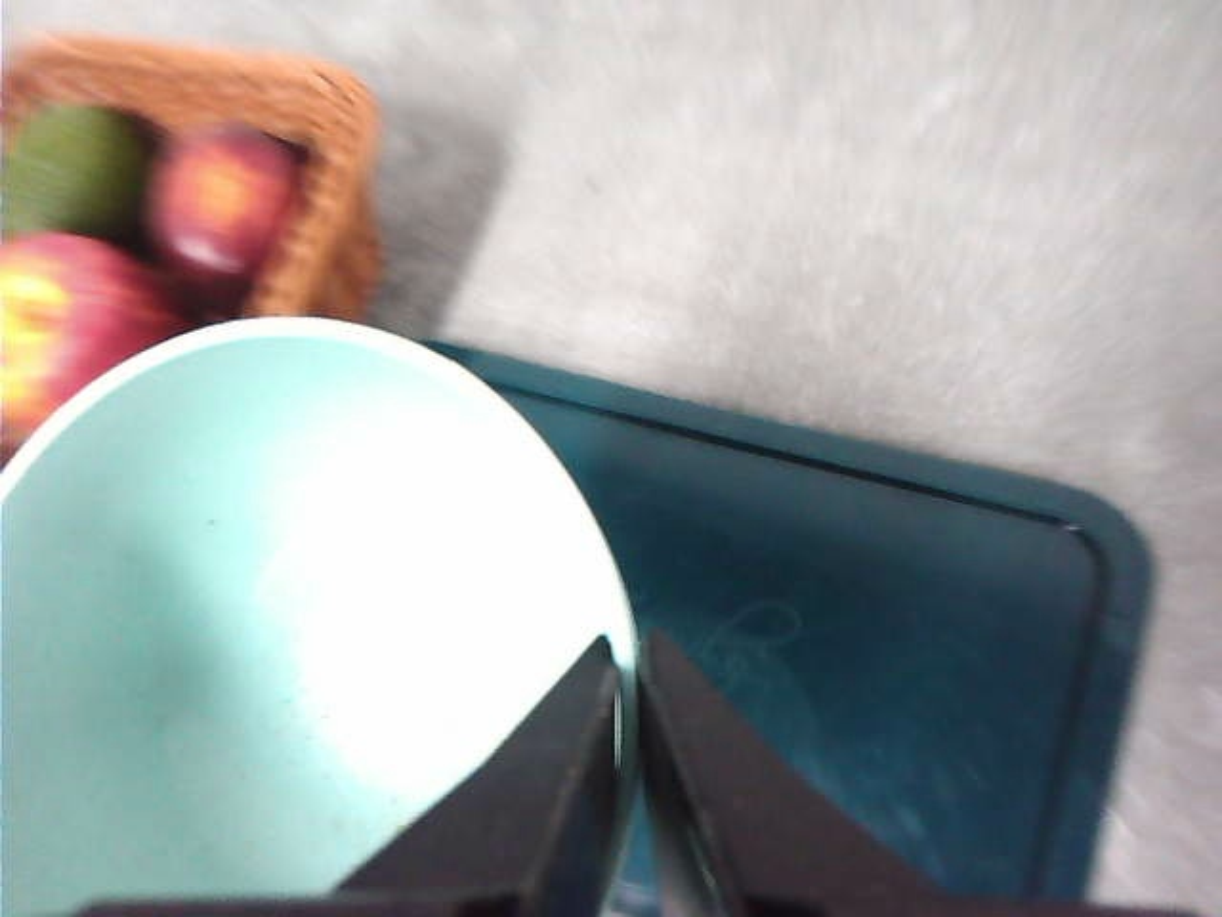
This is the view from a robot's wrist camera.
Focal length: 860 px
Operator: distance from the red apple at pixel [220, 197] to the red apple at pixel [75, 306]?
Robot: Around 6 cm.
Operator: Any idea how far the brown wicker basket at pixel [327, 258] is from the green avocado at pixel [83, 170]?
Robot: Around 11 cm.
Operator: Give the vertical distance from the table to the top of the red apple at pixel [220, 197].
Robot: Around 8 cm.
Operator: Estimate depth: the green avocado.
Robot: Around 31 cm.
